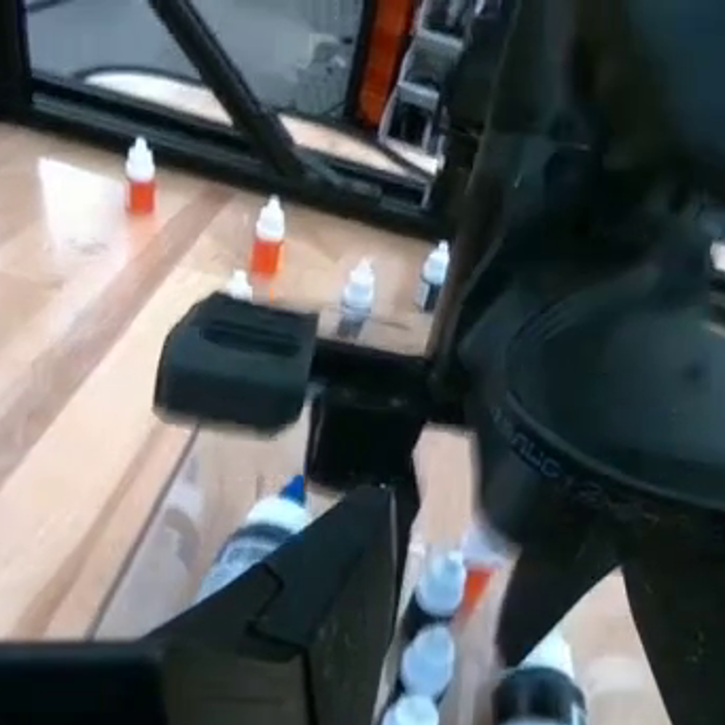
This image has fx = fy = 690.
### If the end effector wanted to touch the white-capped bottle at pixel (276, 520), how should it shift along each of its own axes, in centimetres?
Left: 7.5 centimetres / down: 8.6 centimetres / forward: 13.6 centimetres

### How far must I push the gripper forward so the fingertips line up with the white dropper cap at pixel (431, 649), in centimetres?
Approx. 9.1 centimetres

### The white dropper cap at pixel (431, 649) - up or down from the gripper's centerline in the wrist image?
Down

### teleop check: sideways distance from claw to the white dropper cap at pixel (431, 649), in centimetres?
Left: 1.4 centimetres

